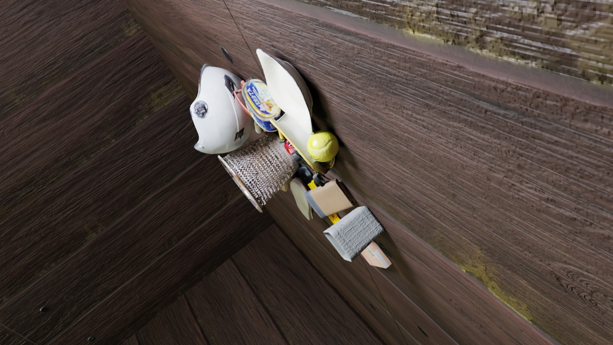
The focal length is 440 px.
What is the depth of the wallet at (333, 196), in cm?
114.0
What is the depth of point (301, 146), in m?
1.01
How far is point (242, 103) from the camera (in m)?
1.15
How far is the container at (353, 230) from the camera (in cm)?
108.1
